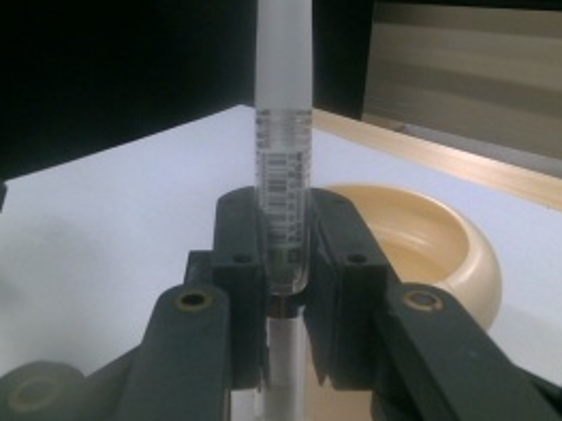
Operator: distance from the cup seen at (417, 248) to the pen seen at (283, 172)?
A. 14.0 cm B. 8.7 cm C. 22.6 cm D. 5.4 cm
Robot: A.
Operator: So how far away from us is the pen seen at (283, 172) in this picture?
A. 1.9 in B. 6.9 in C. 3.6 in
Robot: C.
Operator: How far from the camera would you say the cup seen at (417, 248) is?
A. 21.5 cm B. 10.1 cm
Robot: A.
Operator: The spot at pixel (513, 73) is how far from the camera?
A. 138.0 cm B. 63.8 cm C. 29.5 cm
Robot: A.
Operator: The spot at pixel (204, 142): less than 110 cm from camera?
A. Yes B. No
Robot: A.
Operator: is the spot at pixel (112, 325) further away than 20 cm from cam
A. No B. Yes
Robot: B.
